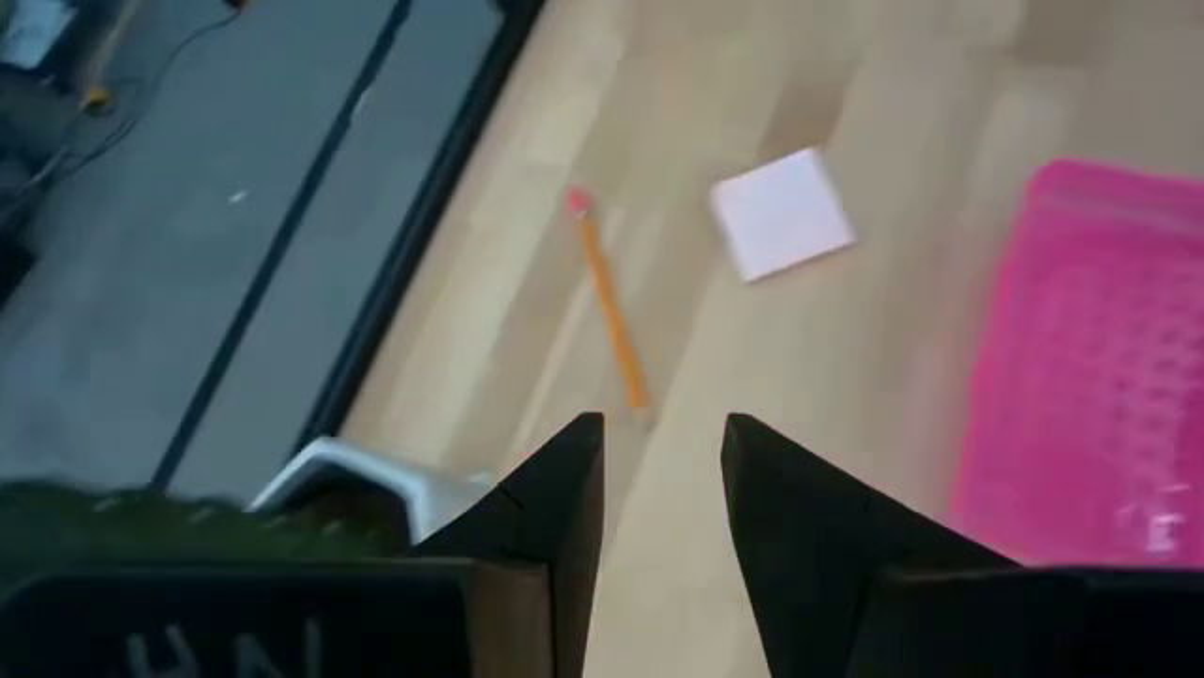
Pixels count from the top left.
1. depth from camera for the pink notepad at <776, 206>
42.0 centimeters.
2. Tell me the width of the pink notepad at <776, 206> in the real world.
7.9 centimeters.
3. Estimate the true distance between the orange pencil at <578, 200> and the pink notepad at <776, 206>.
15.3 centimeters.
